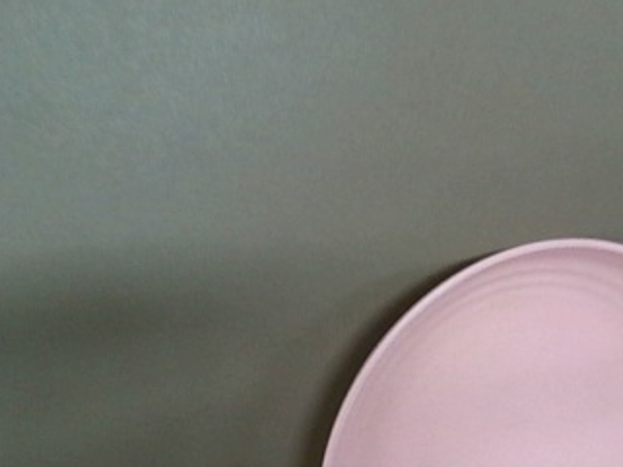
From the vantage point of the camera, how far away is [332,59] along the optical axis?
0.271 metres

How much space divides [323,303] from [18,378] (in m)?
0.103

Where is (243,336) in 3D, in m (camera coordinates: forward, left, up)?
(0.269, 0.023, -0.037)

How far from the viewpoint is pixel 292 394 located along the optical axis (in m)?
0.275

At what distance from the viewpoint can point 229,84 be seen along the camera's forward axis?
0.263 m

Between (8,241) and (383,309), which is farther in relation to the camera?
(383,309)

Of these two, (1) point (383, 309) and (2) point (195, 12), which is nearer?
(2) point (195, 12)

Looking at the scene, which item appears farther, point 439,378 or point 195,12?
point 439,378

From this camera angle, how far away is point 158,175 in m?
0.258

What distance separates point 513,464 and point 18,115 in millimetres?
222

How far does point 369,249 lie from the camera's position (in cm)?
27.9

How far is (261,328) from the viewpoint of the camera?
270mm

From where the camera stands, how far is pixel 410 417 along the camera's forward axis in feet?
0.928

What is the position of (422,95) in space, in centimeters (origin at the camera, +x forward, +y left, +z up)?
(28.0, -4.1, 5.0)

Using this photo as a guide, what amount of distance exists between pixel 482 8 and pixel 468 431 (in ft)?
0.535

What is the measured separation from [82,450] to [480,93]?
0.626 feet

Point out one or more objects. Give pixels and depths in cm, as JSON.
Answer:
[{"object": "salmon pink plate", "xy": [536, 450], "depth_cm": 30.0}]

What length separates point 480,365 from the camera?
288 mm
